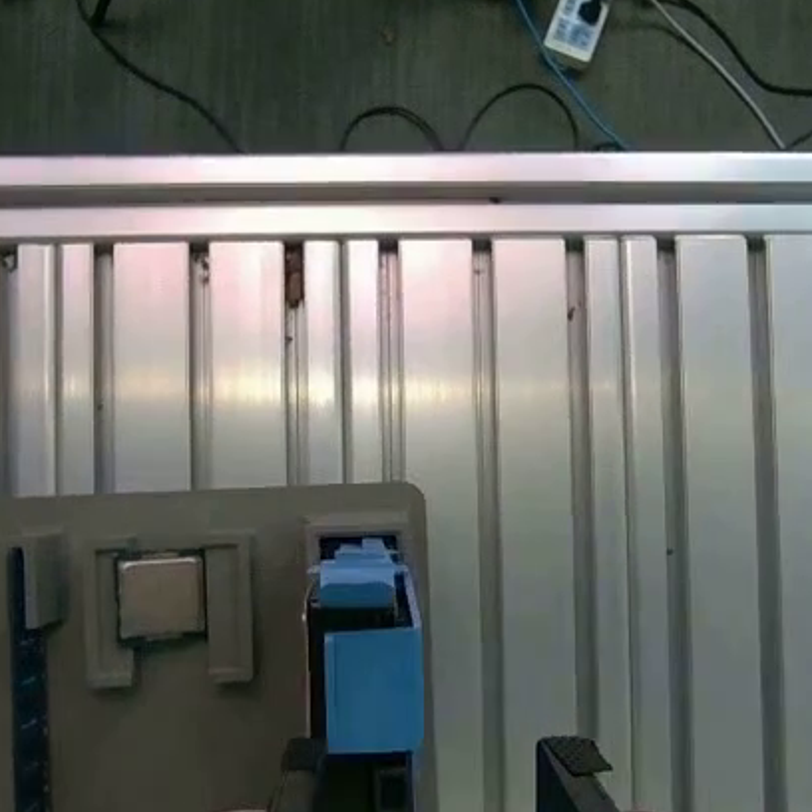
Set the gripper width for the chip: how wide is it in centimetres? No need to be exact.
3 centimeters
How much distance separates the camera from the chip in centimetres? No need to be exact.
31 centimeters
